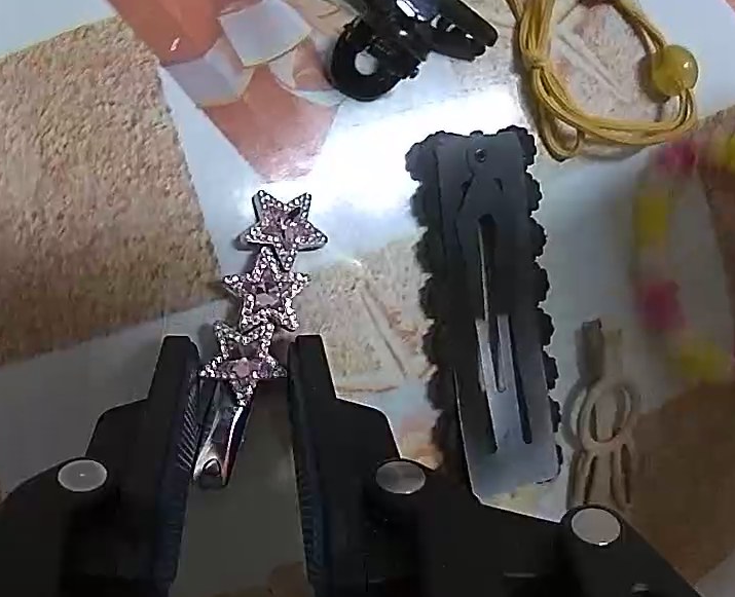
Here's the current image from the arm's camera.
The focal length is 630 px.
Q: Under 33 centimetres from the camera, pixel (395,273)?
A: yes
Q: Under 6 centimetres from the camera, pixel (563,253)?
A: no
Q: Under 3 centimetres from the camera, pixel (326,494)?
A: no
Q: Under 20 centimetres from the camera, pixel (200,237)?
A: yes
